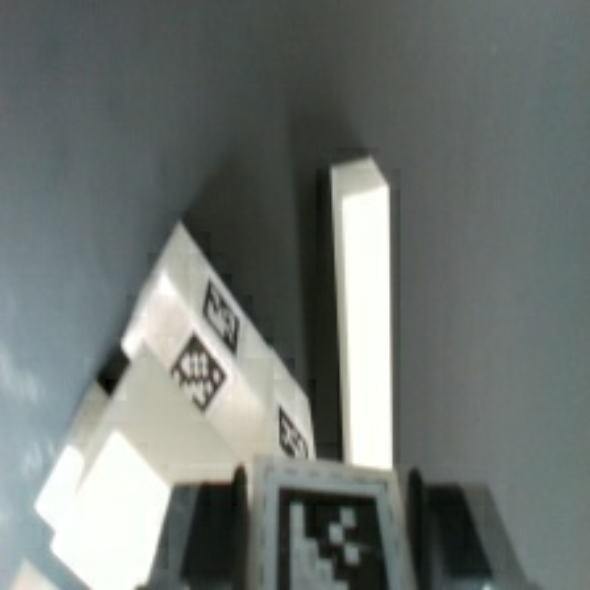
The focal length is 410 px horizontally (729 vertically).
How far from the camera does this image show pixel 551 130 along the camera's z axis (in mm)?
208

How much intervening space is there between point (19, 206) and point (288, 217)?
124 mm

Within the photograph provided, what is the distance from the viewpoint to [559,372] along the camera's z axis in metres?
0.241

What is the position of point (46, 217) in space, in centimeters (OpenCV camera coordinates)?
(-11.8, -1.9, 19.5)

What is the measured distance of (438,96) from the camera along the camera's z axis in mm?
199

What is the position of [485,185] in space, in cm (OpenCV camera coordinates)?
(9.4, -3.0, 21.1)

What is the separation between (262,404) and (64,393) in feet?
0.353

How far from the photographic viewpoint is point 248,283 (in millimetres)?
212

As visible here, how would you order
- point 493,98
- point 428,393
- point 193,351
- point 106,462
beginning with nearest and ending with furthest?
point 106,462 < point 193,351 < point 493,98 < point 428,393

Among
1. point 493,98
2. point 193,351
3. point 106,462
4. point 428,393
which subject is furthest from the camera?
point 428,393

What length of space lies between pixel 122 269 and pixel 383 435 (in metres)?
0.135

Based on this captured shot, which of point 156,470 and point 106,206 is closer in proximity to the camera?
point 156,470

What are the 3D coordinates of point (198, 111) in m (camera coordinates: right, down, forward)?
(-0.046, -0.046, 0.190)

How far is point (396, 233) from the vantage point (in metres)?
0.213

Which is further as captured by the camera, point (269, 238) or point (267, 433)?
point (269, 238)

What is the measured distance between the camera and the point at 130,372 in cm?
13.0

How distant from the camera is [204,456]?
134 mm

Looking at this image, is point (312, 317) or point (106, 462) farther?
point (312, 317)

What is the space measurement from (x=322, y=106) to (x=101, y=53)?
9.8 cm

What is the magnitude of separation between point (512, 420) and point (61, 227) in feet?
0.818

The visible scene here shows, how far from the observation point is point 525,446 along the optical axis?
9.90 inches

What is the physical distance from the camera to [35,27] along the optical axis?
17.7cm

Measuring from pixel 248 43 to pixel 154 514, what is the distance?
0.396 ft
